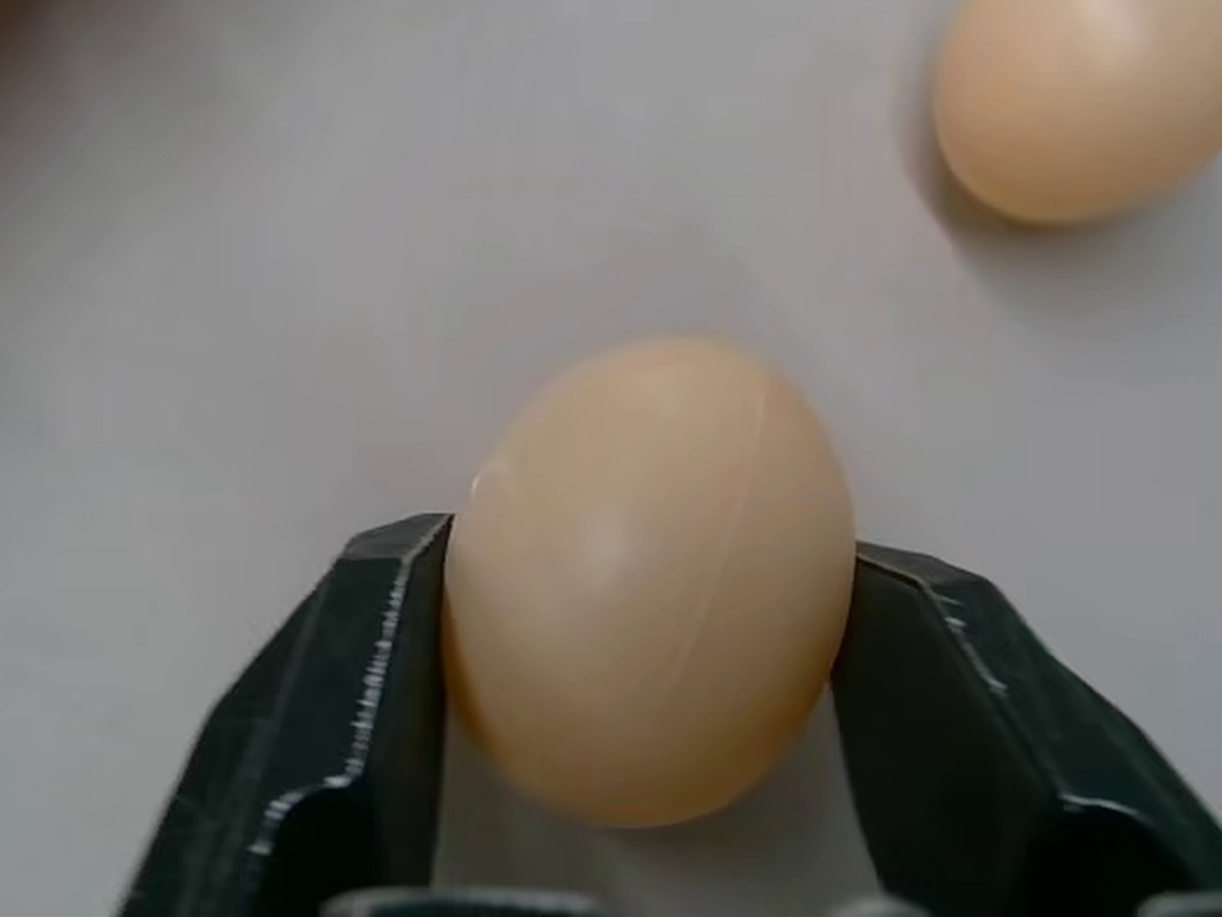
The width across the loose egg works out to 3.7 cm.
